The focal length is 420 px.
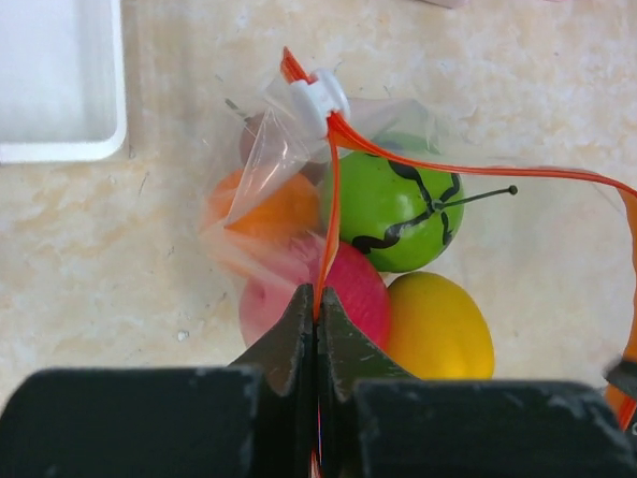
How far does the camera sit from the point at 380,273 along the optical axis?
0.828 feet

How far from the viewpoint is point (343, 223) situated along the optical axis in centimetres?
22.9

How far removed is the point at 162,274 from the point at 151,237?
0.096 ft

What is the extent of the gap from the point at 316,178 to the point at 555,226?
1.029 ft

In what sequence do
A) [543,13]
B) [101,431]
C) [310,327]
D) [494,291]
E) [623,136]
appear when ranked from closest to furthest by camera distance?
[101,431], [310,327], [494,291], [543,13], [623,136]

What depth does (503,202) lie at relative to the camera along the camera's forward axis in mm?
415

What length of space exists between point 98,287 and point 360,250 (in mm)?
204

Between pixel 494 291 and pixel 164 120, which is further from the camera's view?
pixel 494 291

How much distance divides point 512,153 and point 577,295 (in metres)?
0.166

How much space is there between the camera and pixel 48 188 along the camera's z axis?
0.300 m

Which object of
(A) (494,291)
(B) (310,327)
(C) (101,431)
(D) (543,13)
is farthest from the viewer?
(D) (543,13)

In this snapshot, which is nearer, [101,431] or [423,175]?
[101,431]

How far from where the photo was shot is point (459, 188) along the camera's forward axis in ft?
0.746

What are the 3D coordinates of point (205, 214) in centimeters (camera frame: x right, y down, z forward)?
(-8.8, -1.9, 32.6)

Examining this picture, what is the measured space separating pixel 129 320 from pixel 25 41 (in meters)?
0.214

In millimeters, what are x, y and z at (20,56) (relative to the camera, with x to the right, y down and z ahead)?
(-212, -130, 295)

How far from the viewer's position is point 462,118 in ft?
1.322

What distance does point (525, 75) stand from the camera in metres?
0.426

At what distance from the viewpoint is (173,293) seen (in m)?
0.323

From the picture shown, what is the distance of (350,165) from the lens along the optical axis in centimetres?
23.4

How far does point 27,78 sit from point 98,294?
163 mm

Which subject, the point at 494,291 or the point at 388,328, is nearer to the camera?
the point at 388,328

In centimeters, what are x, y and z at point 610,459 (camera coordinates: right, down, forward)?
(2.1, 1.6, 3.0)
